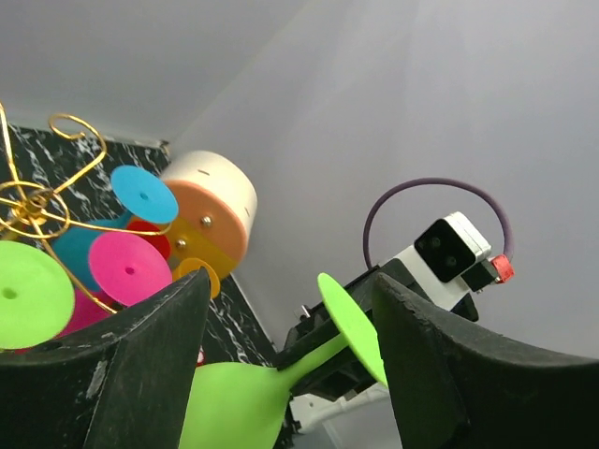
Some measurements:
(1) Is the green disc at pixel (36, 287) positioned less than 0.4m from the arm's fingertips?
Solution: Yes.
